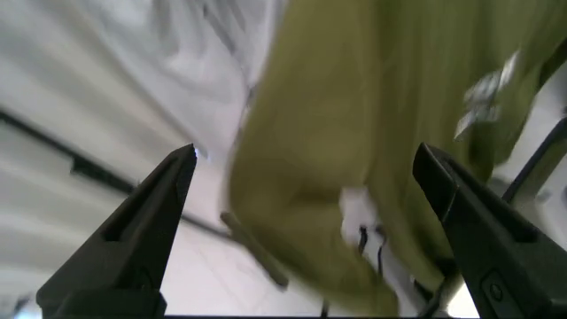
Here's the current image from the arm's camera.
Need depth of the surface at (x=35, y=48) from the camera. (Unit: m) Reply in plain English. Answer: Along the camera's viewing axis, the surface at (x=35, y=48) is 0.874 meters out.
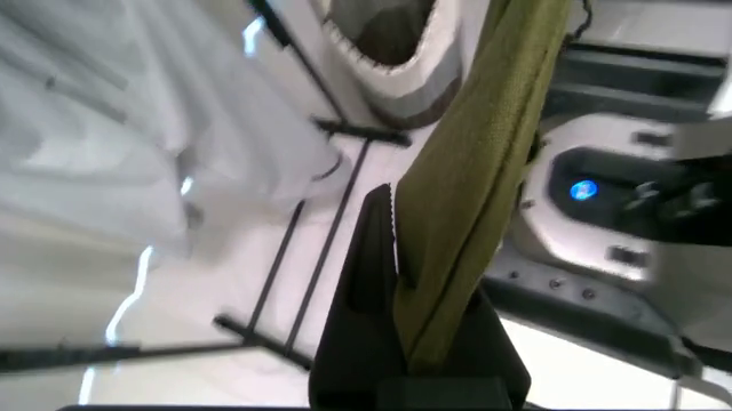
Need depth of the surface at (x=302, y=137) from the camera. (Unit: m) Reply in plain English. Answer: Along the camera's viewing axis, the surface at (x=302, y=137) is 0.725 meters out.
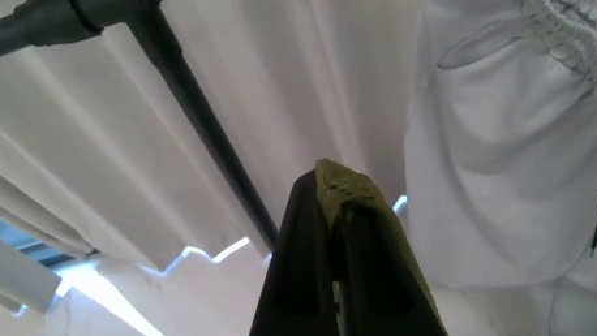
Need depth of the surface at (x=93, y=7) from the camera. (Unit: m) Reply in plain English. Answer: Along the camera's viewing axis, the surface at (x=93, y=7) is 0.256 meters out.
